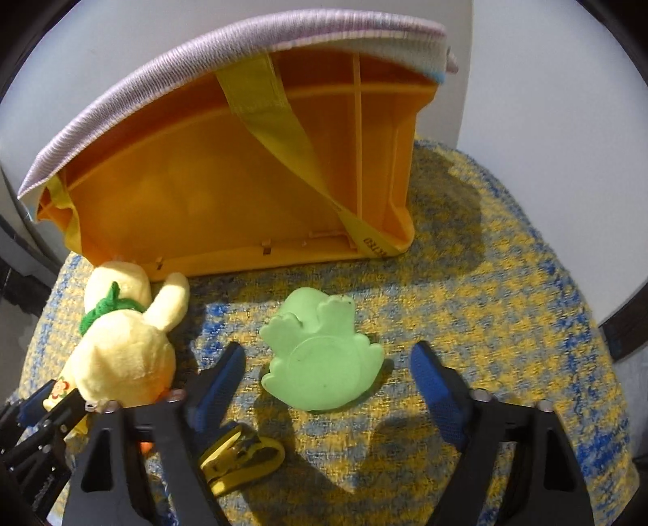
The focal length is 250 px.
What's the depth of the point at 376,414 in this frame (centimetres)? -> 10.8
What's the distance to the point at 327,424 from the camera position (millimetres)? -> 107
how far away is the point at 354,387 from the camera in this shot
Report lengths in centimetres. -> 10.3
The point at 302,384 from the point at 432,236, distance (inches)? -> 5.2
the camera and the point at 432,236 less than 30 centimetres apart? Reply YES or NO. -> YES
